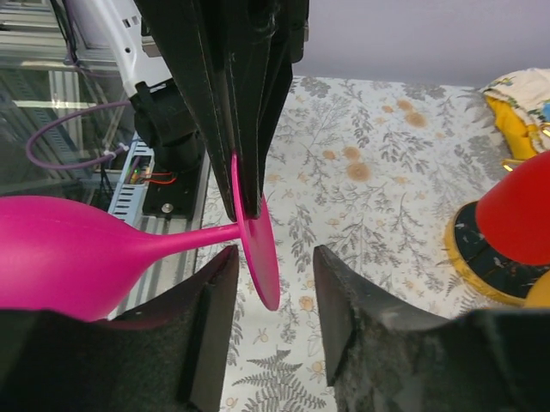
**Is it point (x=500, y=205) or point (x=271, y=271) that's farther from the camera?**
Point (x=500, y=205) is further.

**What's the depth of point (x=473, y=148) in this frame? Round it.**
Roughly 0.58m.

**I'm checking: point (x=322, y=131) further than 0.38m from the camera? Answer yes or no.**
Yes

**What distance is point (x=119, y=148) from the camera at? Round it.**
That's 0.53m.

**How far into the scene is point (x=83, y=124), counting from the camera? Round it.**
It's roughly 0.57m from the lens.

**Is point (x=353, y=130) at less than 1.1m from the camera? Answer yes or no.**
Yes

